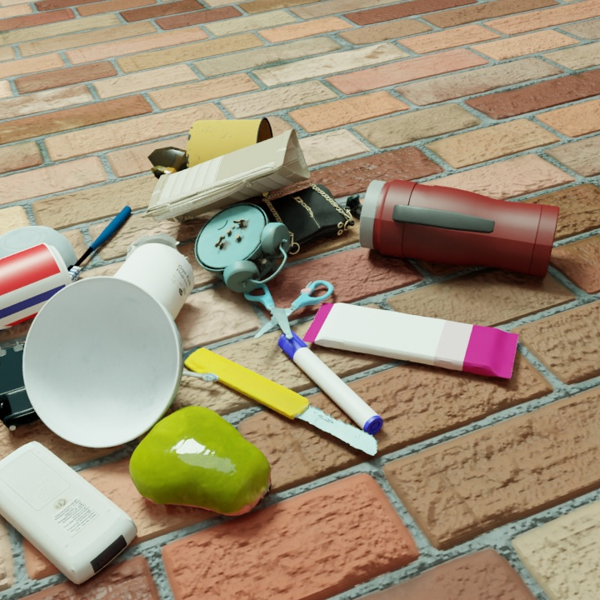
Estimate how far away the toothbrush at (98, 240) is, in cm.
91.8
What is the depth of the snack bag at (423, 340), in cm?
73.7
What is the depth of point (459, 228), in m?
0.774
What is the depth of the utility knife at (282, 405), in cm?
68.6
